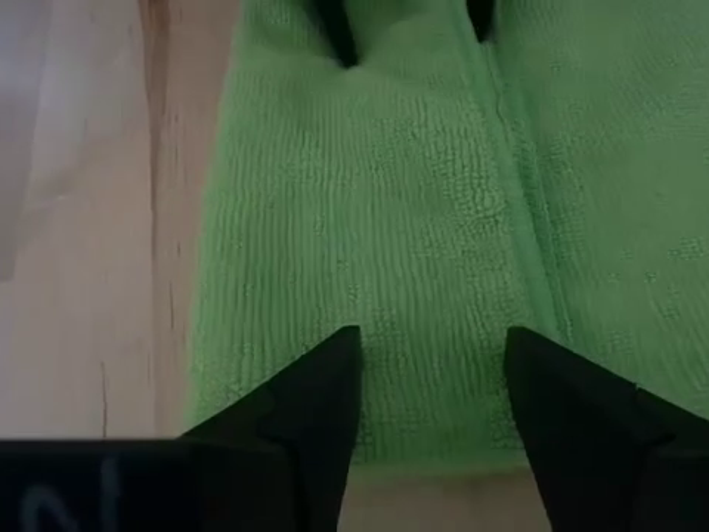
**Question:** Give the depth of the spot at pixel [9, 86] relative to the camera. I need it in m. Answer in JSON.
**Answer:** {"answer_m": 0.207}

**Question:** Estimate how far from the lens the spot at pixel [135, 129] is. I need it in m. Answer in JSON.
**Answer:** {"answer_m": 0.181}

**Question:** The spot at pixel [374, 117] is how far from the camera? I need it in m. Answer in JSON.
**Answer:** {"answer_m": 0.145}

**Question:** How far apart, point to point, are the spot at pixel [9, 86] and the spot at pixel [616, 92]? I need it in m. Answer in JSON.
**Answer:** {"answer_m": 0.231}

